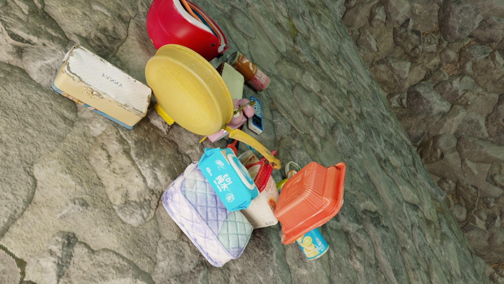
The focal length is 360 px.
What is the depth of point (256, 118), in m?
1.077
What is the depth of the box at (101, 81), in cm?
69.4
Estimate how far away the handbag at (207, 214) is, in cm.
72.6
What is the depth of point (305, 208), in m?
0.766
